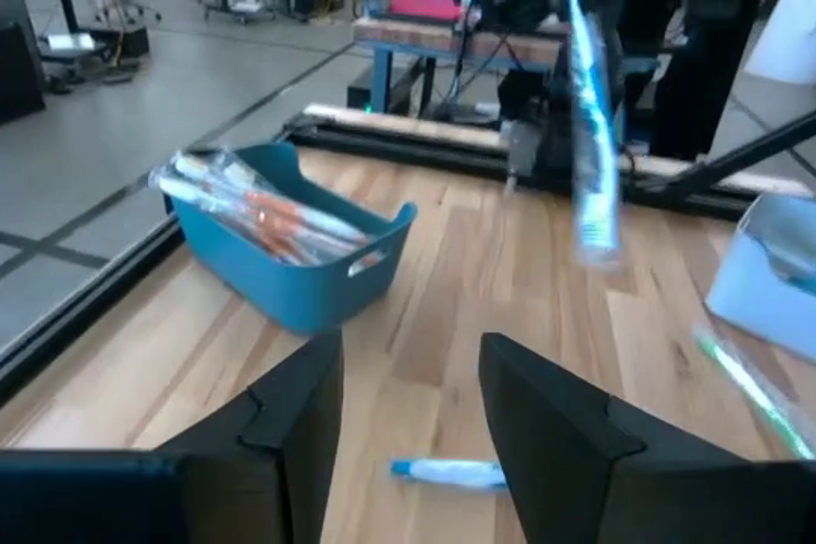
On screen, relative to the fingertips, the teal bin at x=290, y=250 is higher.
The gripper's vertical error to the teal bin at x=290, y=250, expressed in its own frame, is 0.06m down.
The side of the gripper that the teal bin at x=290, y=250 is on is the left.
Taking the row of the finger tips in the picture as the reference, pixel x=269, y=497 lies below it.
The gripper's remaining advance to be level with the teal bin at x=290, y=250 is 0.29m.
